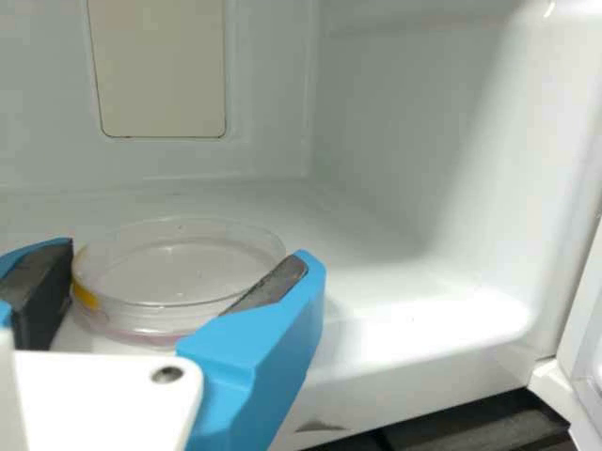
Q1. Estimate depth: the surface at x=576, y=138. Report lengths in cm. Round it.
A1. approximately 16 cm

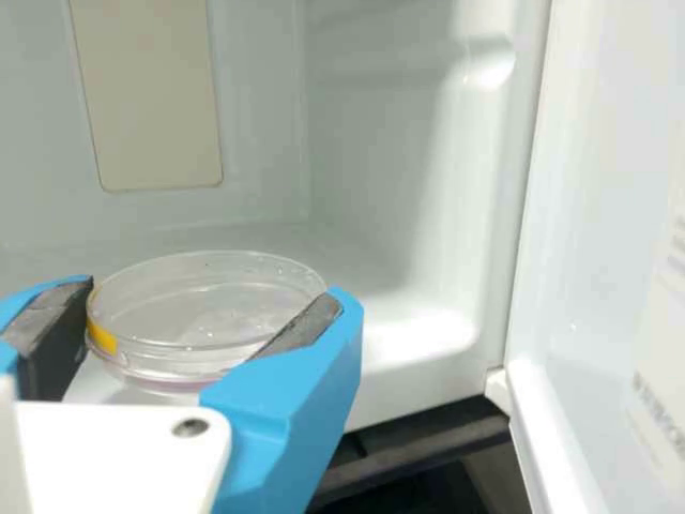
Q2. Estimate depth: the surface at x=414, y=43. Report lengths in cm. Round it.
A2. approximately 27 cm

